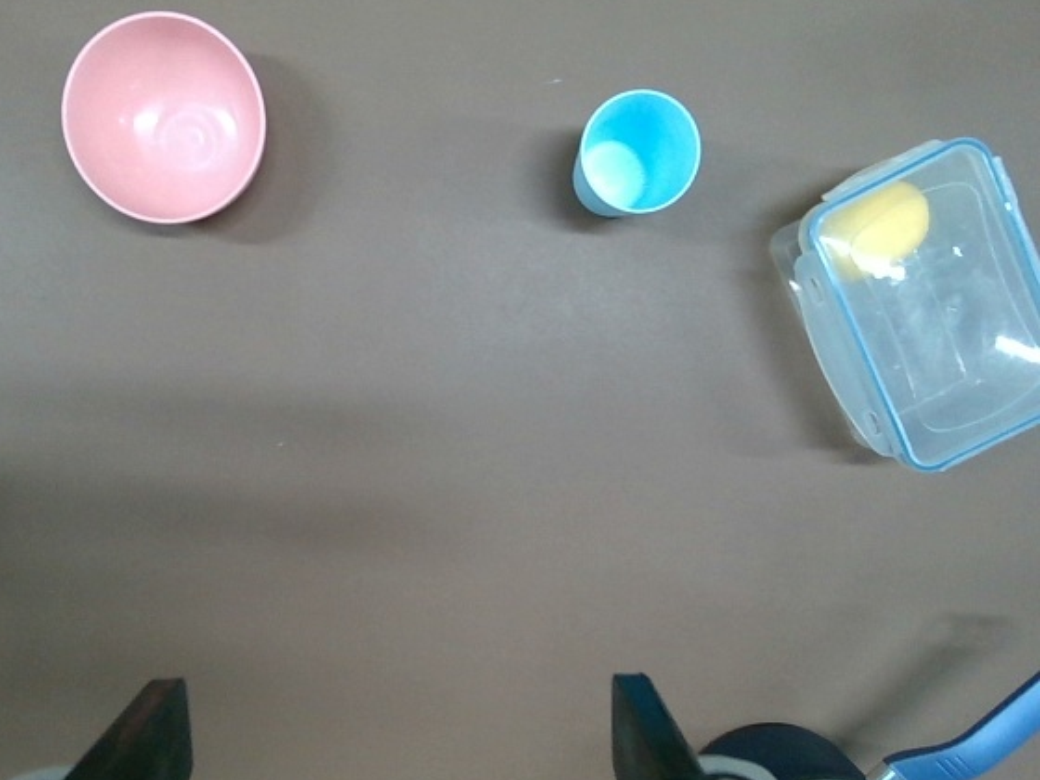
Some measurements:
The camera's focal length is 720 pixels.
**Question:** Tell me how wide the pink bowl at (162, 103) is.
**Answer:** 13.3 cm.

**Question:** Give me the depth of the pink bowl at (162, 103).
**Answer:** 50.3 cm.

